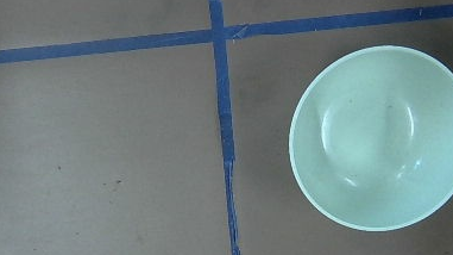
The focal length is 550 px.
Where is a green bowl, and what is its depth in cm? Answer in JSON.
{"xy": [383, 126], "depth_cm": 45.2}
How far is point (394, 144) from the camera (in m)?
0.454
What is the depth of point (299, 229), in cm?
47.6
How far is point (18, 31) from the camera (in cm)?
43.5
